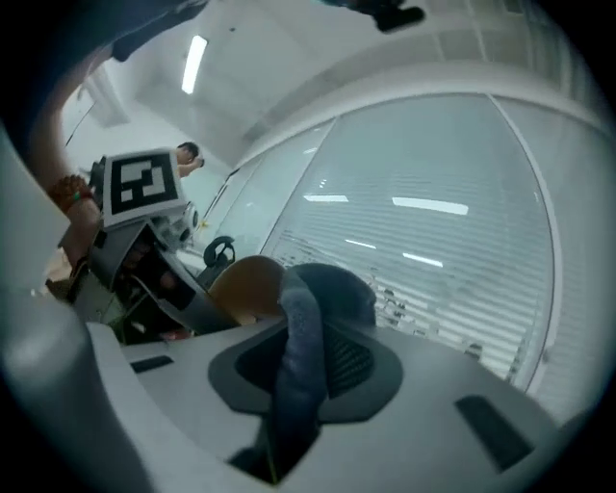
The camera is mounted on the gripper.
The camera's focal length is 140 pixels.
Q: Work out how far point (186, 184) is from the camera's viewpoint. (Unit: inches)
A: Approx. 99.0 in.
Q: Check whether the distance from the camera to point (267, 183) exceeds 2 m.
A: Nope.
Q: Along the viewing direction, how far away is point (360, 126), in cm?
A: Approx. 73.7 cm.
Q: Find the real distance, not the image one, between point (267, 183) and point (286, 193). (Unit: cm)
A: Approx. 39.9 cm.
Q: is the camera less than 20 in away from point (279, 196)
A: Nope.
